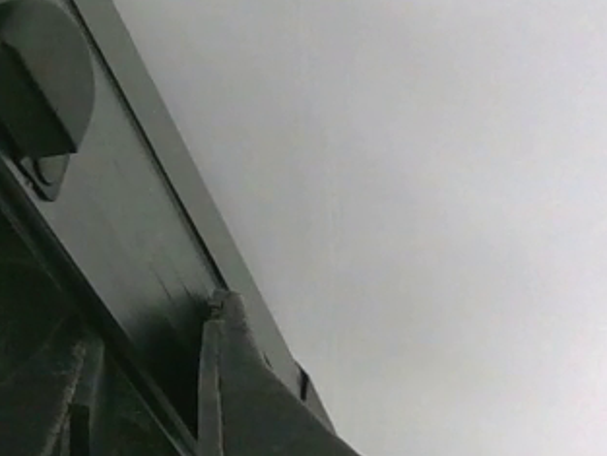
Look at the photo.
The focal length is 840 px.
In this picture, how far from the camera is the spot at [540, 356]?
roughly 21.5 cm
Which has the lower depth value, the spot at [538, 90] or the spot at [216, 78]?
the spot at [538, 90]
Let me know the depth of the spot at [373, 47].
roughly 20.6 cm
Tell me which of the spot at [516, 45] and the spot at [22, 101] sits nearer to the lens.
the spot at [22, 101]
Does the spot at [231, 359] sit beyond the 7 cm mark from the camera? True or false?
true
